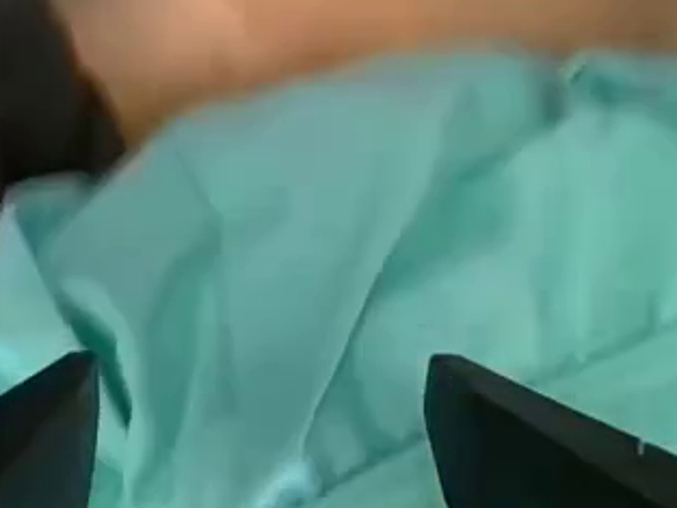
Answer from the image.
depth of the mint green garment seen at (427,286)
A. 157mm B. 304mm C. 81mm

A

Distance of pixel (435,212) from the lens?
A. 346mm B. 163mm

B

How far away does pixel (394,388) sit from the point where this was shot?
A. 149mm B. 68mm

A

Give me the range from the camera to pixel (543,230).
A. 306mm B. 170mm

B

which one closer to camera, pixel (344,316) or pixel (412,31)?
A. pixel (412,31) B. pixel (344,316)

B

Which is nearer to the camera, would you say: pixel (481,336) or pixel (87,316)?
A. pixel (481,336) B. pixel (87,316)

B

How much distance lies between pixel (394,388) and the mint green garment seen at (427,286), point to point?
A. 2mm B. 23mm C. 5mm D. 11mm

B

Can you measure pixel (543,230) to pixel (412,31)?
A. 662mm B. 334mm C. 85mm D. 168mm

C

